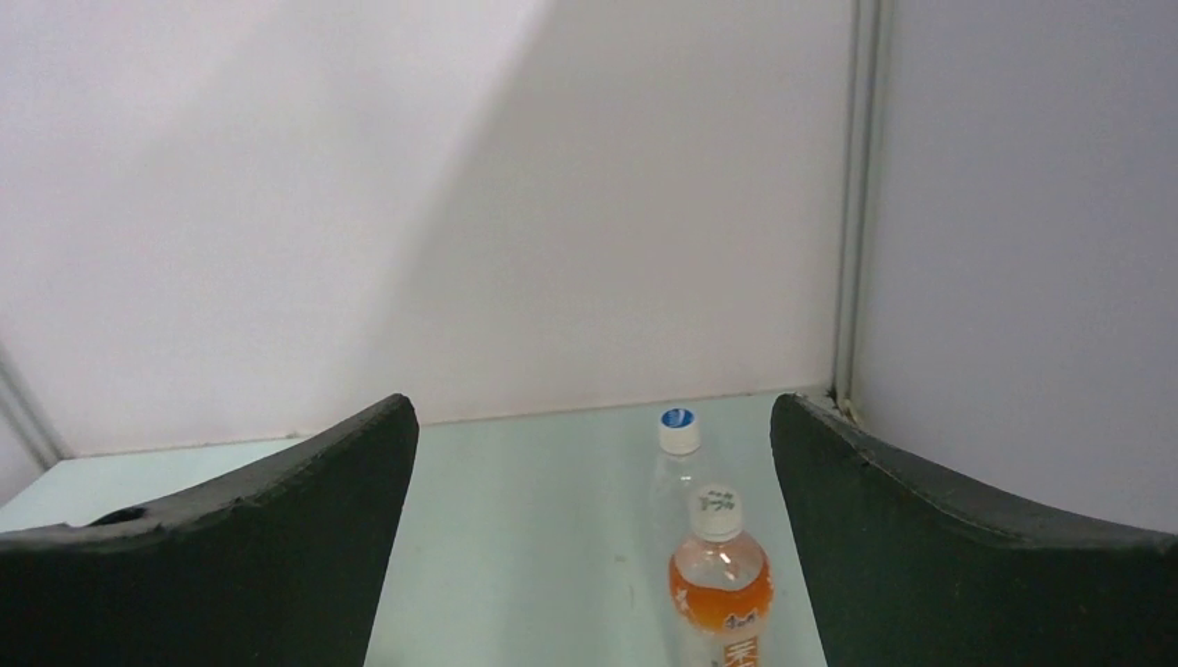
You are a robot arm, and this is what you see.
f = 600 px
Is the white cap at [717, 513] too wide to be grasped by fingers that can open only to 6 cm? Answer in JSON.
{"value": false}
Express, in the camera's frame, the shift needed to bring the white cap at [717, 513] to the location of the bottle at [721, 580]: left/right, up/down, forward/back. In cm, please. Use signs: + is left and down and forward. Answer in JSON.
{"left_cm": -0.3, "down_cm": 3.9, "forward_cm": 0.5}
